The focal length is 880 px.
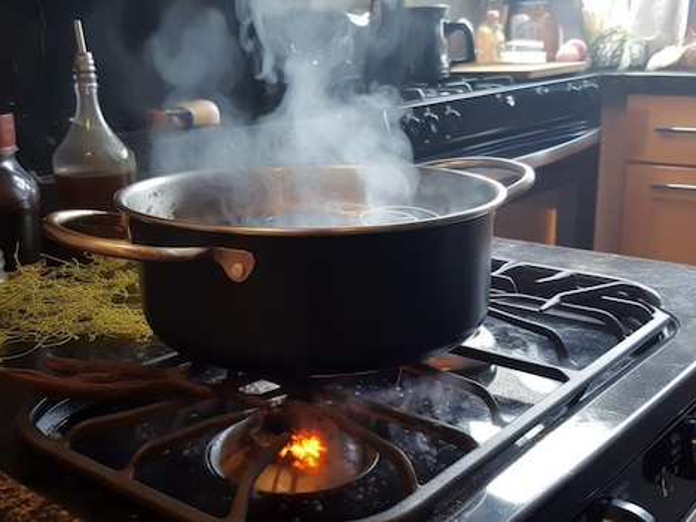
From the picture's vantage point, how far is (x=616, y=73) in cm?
234

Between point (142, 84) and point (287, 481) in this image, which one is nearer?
point (287, 481)

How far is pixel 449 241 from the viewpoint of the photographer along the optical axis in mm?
585

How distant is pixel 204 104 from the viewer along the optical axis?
1247 millimetres

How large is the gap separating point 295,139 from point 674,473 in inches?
29.6

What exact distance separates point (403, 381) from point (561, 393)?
138mm

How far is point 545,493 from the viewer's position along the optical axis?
1.69 feet

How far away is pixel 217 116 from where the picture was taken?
1.26 m

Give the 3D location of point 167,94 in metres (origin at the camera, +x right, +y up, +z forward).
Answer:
(-0.28, 0.26, 1.37)

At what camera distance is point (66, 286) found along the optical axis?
944 millimetres

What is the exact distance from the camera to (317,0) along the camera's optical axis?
1941mm

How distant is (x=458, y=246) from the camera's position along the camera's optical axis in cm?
59

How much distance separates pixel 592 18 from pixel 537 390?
2.28 metres

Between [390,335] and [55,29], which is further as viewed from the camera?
[55,29]

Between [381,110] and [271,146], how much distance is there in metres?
0.36

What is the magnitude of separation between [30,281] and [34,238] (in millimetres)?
101

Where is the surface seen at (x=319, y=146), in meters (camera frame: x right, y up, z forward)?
(-0.04, 0.16, 1.22)

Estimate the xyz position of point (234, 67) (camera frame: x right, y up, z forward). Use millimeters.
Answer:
(-192, 326, 1477)

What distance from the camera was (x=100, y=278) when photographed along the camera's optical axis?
0.98 meters

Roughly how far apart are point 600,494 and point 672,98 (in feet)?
6.06

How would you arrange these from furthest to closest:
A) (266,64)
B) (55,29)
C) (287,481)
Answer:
(266,64) → (55,29) → (287,481)

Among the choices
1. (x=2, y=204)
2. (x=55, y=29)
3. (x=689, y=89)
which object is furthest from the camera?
(x=689, y=89)

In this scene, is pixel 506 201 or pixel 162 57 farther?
pixel 162 57
